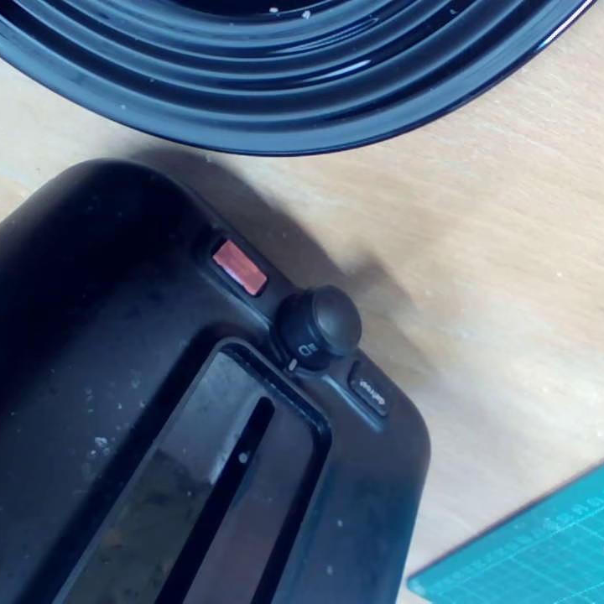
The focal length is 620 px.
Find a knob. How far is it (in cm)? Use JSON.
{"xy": [315, 325], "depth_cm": 27.9}
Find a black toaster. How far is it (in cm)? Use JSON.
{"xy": [70, 402], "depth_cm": 21.4}
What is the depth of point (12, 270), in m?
0.228
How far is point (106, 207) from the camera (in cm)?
25.9
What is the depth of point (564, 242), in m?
0.289
